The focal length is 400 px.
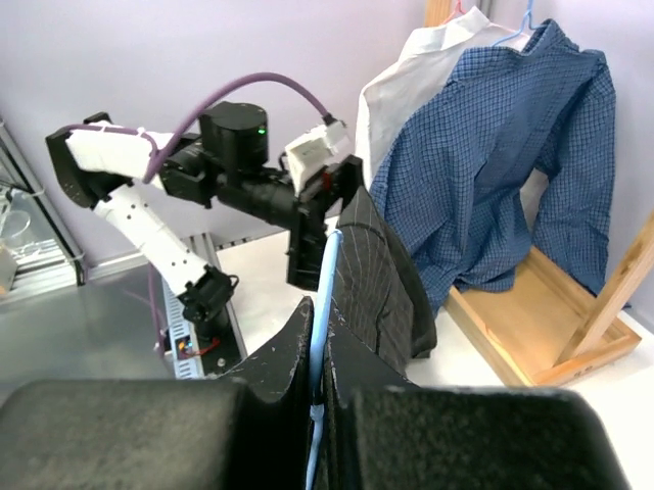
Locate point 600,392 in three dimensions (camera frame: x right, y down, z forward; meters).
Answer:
(0.454, 0.240, 0.657)

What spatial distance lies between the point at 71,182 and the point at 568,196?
2.852 ft

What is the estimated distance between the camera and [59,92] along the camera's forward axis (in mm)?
696

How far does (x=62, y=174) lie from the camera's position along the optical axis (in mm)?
571

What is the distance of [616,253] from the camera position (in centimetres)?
79.8

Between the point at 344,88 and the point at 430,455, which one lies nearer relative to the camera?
the point at 430,455

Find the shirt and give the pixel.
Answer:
(373, 271)

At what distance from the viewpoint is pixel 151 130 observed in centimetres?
79.5

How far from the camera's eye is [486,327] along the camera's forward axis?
70.4cm

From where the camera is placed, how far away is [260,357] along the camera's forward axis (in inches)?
3.51

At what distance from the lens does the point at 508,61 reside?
0.55 metres

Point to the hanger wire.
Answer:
[327,276]

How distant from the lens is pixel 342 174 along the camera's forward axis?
43.9 centimetres

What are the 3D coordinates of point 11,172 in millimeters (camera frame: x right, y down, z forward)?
(-580, -141, 728)

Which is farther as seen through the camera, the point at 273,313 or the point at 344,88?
the point at 344,88

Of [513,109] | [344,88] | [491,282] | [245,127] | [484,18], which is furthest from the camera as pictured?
[344,88]

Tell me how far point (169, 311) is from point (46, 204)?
1.054ft

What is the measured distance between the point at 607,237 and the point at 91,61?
3.376ft

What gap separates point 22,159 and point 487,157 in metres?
0.82
